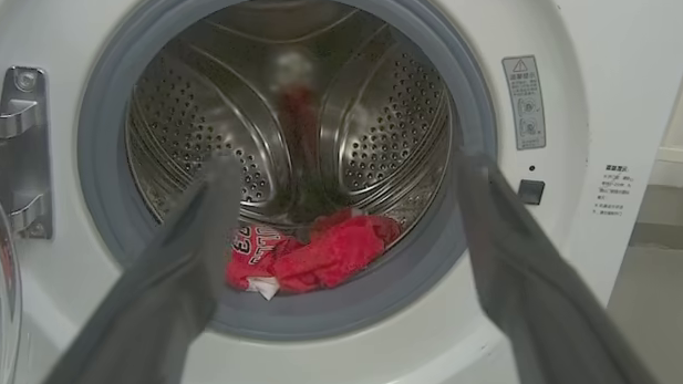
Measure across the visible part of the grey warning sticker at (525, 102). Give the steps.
True size ≈ 8.2 cm
Edge pixels: (518, 56), (534, 149)
Size in the image = √((534 - 518)² + (149 - 56)²) = 94 px
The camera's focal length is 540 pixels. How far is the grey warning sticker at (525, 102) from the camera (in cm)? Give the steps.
Distance from the camera = focal length × true size / size in the image = 540 × 8.2 / 94 = 47.1 cm
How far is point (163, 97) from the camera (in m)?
0.790
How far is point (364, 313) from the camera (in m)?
0.489
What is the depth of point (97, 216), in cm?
43.2
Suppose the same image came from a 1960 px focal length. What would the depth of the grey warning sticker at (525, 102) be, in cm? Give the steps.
Distance from the camera = focal length × true size / size in the image = 1960 × 8.2 / 94 = 171.0 cm
